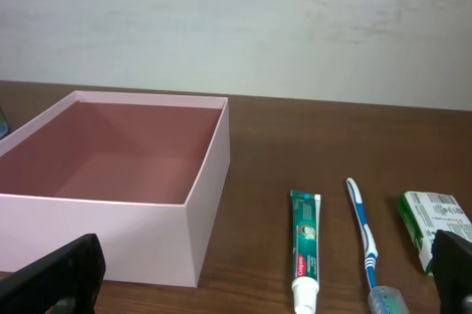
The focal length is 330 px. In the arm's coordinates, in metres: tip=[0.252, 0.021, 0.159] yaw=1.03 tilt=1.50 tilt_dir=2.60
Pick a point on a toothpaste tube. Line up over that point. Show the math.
Toothpaste tube: pixel (305, 202)
Spot straight below the gripper: below the image
Offset right in the image ≈ 0.052 m
Offset up in the image ≈ 0.204 m
Image right, in the arm's axes = (cos(yaw), sin(yaw)) = (cos(1.03), sin(1.03)) = (0.515, 0.857)
Image up, in the arm's axes = (-sin(yaw), cos(yaw)) = (-0.857, 0.515)
Move = offset right × image right + offset up × image up = 0.052 × (0.515, 0.857) + 0.204 × (-0.857, 0.515) = (-0.148, 0.150) m
New position = tip + move = (0.252, 0.021) + (-0.148, 0.150) = (0.104, 0.171) m
Length of the move = √((-0.148)² + 0.150²) = 0.211 m
Lined up before moving (within 0.02 m)? 0.211 ≥ 0.02, so no
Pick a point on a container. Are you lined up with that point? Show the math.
Container: pixel (108, 169)
Spot straight below the gripper: below the image
Offset right in the image ≈ -0.191 m
Offset up in the image ≈ 0.276 m
Image right, in the arm's axes = (cos(yaw), sin(yaw)) = (cos(1.03), sin(1.03)) = (0.515, 0.857)
Image up, in the arm's axes = (-sin(yaw), cos(yaw)) = (-0.857, 0.515)
Move = offset right × image right + offset up × image up = -0.191 × (0.515, 0.857) + 0.276 × (-0.857, 0.515) = (-0.335, -0.022) m
New position = tip + move = (0.252, 0.021) + (-0.335, -0.022) = (-0.083, -0.001) m
Length of the move = √((-0.335)² + (-0.022)²) = 0.336 m
Lined up (within 0.02 m)? 0.336 ≥ 0.02, so no
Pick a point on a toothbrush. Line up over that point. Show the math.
Toothbrush: pixel (355, 193)
Spot straight below the gripper: below the image
Offset right in the image ≈ 0.111 m
Offset up in the image ≈ 0.224 m
Image right, in the arm's axes = (cos(yaw), sin(yaw)) = (cos(1.03), sin(1.03)) = (0.515, 0.857)
Image up, in the arm's axes = (-sin(yaw), cos(yaw)) = (-0.857, 0.515)
Move = offset right × image right + offset up × image up = 0.111 × (0.515, 0.857) + 0.224 × (-0.857, 0.515) = (-0.135, 0.210) m
New position = tip + move = (0.252, 0.021) + (-0.135, 0.210) = (0.117, 0.231) m
Length of the move = √((-0.135)² + 0.210²) = 0.250 m
Lined up before moving (within 0.02 m)? 0.250 ≥ 0.02, so no
